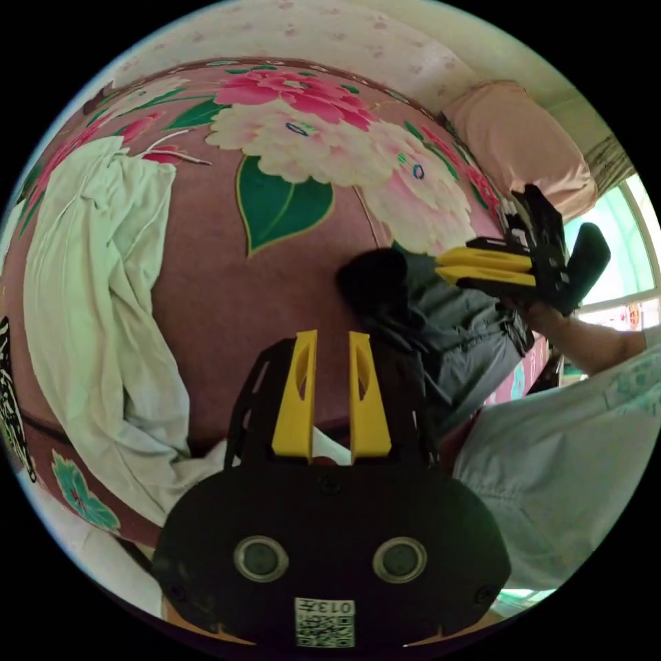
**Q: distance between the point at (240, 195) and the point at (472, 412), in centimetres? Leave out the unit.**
58.2

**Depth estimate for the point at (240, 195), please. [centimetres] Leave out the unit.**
22.1

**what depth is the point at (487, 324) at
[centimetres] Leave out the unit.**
38.4

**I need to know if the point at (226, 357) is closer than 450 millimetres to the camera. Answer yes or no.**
yes

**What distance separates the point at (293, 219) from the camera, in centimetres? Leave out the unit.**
24.5

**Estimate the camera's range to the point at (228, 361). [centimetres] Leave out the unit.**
19.2

